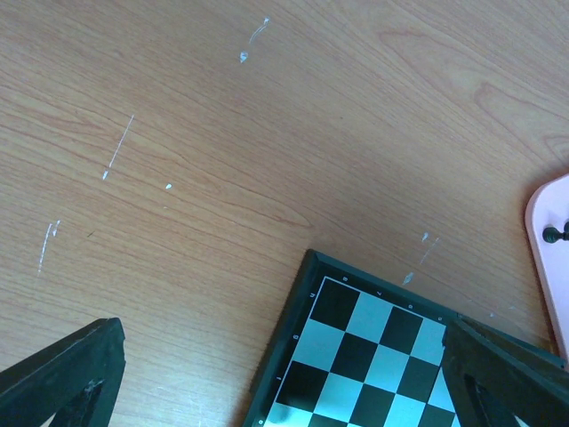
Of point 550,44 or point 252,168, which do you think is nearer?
point 252,168

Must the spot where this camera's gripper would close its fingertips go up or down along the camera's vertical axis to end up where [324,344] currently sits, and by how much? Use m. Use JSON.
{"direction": "down", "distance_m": 0.061}

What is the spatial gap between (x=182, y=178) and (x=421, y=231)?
0.200m

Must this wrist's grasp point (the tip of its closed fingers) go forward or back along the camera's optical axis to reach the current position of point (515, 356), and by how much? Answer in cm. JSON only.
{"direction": "back", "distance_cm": 2.7}

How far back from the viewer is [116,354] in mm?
91

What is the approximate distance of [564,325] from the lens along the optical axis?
33.8cm

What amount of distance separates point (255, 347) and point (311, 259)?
78 mm

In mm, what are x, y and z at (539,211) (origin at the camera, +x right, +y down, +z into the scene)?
(246, -4, 328)

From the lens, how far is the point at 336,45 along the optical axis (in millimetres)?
270

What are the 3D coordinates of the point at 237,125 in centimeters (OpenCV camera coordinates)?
(-3.1, -6.4, 24.9)

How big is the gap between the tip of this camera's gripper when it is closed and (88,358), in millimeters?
48

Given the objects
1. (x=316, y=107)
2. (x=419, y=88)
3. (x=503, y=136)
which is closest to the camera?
(x=316, y=107)

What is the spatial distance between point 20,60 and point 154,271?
0.153 meters

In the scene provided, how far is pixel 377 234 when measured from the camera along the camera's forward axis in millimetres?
284

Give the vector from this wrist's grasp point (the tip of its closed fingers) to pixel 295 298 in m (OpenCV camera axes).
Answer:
(0.010, 0.026, 0.156)

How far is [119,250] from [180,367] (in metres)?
0.092

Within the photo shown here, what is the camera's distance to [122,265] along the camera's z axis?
0.753 ft

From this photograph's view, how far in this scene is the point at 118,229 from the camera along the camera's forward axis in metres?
0.228

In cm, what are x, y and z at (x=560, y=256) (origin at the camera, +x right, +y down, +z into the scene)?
(27.7, 4.1, 34.0)

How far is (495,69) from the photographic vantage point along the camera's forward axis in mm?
315

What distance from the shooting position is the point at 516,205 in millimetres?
326

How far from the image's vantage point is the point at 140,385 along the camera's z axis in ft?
0.768

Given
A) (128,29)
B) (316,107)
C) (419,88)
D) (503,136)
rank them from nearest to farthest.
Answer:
(128,29), (316,107), (419,88), (503,136)

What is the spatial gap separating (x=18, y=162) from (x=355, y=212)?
232 millimetres

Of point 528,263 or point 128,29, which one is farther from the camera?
point 528,263

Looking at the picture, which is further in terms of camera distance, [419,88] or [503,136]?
[503,136]

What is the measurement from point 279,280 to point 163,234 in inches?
3.56
